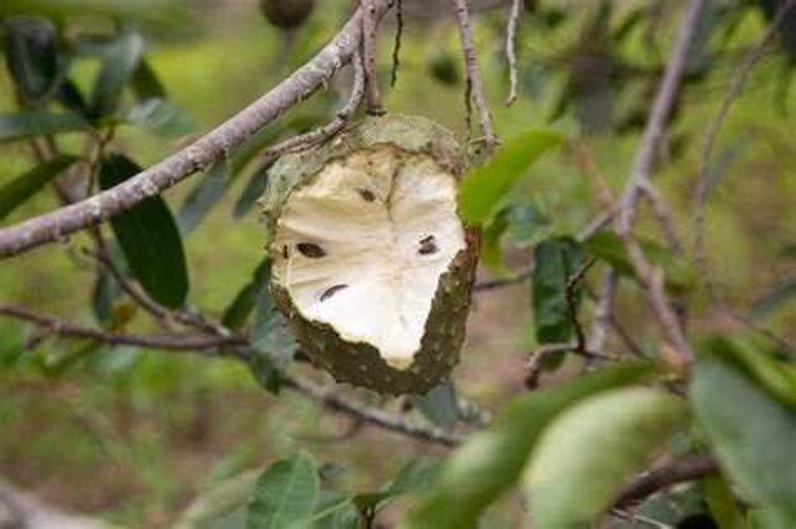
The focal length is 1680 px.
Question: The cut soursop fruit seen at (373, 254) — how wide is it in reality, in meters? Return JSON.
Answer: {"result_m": 0.146}

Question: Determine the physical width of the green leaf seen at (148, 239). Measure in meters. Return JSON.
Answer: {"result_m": 0.040}

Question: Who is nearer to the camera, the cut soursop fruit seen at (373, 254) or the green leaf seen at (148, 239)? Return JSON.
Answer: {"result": "cut soursop fruit"}

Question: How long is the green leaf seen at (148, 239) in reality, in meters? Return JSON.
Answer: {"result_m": 0.111}

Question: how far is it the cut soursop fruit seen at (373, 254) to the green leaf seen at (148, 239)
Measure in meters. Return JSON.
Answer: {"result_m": 0.249}

